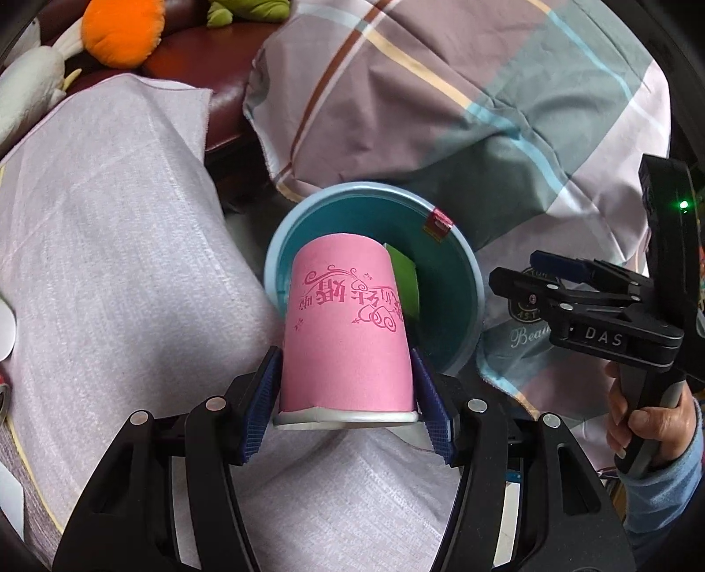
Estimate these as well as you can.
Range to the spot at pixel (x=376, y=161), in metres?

approx. 0.277 metres

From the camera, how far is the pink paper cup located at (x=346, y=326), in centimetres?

approx. 9.5 centimetres

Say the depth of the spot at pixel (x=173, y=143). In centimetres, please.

approx. 19.0 centimetres

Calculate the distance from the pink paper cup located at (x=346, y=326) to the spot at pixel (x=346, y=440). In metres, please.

approx. 0.091 metres

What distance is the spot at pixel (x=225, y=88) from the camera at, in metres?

approx. 0.329 metres

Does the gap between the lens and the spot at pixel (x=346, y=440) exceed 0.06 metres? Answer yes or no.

yes

